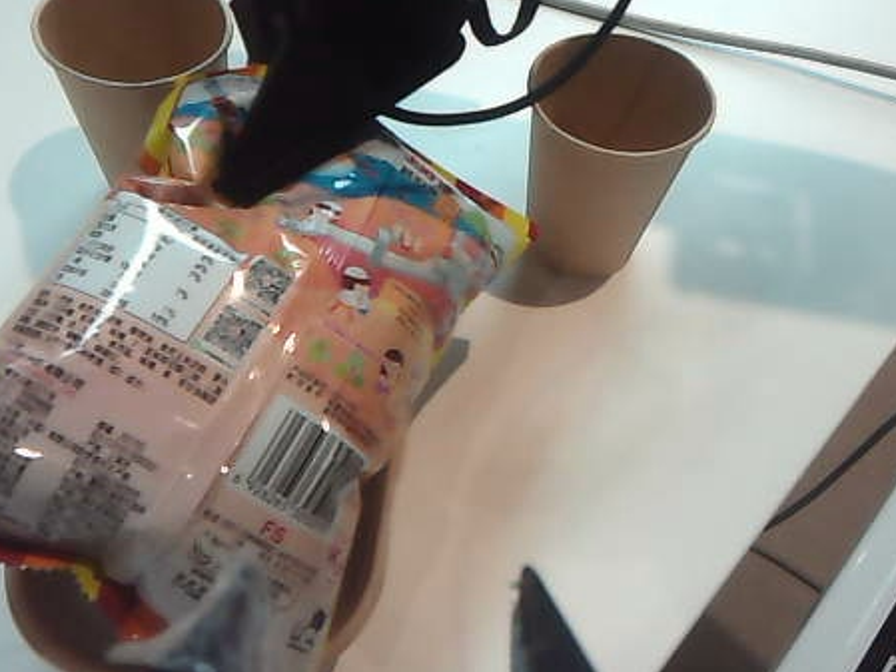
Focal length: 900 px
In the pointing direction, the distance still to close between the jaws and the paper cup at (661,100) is 30.9 cm.
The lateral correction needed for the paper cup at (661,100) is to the right.
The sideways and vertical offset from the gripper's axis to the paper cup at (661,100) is 8.7 cm right and 5.9 cm down.
